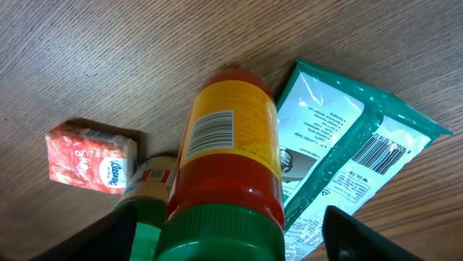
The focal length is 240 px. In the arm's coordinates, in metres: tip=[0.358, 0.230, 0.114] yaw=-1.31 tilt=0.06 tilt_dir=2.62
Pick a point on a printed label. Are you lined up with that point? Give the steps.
Printed label: pixel (232, 126)
Spot straight below the gripper: (236, 105)
Offset right in the image ~ 0.000 m
Offset up in the image ~ 0.029 m (as if seen from straight overhead; perspective puts the point's pixel below the landing spot)
Image right, in the arm's axes = (cos(yaw), sin(yaw)) = (cos(-1.31), sin(-1.31)) = (0.258, -0.966)
Image up, in the arm's axes = (-sin(yaw), cos(yaw)) = (0.966, 0.258)
Move = offset right * image right + offset up * image up = 0.000 * (0.258, -0.966) + 0.029 * (0.966, 0.258) = (0.028, 0.007) m
New position = tip + move = (0.358, 0.230) + (0.028, 0.007) = (0.386, 0.237) m
Length of the move = sqrt(0.028**2 + 0.007**2) = 0.029 m
Lined up (within 0.02 m)? 0.029 >= 0.02, so no
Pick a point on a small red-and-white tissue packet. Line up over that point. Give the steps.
Small red-and-white tissue packet: pixel (92, 155)
Spot straight below the gripper: (236, 105)
Offset right in the image ~ -0.128 m
Offset up in the image ~ -0.041 m
Image right, in the arm's axes = (cos(yaw), sin(yaw)) = (cos(-1.31), sin(-1.31)) = (0.258, -0.966)
Image up, in the arm's axes = (-sin(yaw), cos(yaw)) = (0.966, 0.258)
Move = offset right * image right + offset up * image up = -0.128 * (0.258, -0.966) + (-0.041) * (0.966, 0.258) = (-0.073, 0.113) m
New position = tip + move = (0.358, 0.230) + (-0.073, 0.113) = (0.285, 0.343) m
Length of the move = sqrt((-0.073)**2 + 0.113**2) = 0.135 m
Lined up before the move (within 0.02 m)? 0.135 >= 0.02, so no
